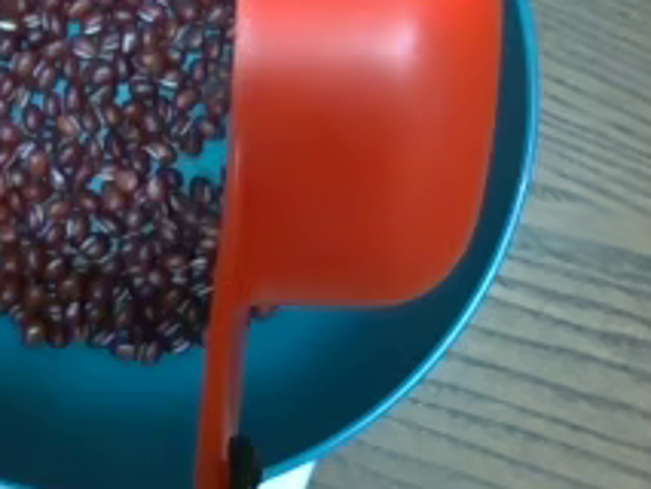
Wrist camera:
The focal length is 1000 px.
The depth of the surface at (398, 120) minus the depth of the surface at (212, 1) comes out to -5.8 inches.
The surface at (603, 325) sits 12.2 inches from the camera.
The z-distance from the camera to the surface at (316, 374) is 8.8 inches.
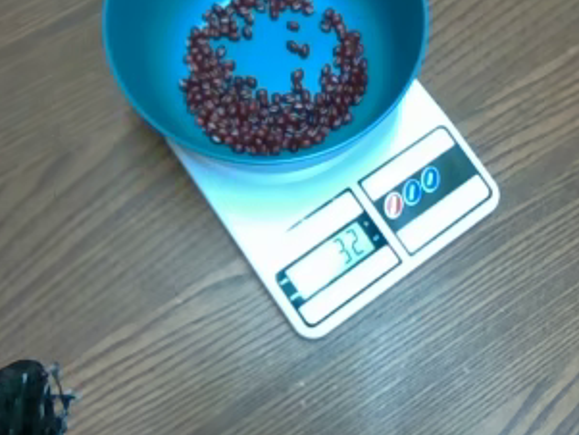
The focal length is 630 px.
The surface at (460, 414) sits 14.3 inches from the camera.
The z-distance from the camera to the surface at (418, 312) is 14.9 inches.
